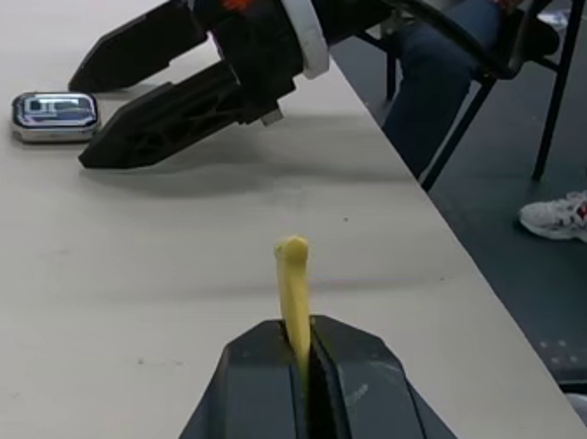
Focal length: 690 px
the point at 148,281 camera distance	0.245 m
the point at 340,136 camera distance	0.363 m
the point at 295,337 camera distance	0.088 m
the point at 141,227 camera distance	0.270 m
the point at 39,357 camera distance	0.206 m
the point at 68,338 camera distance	0.215 m
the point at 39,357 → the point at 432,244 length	0.169 m
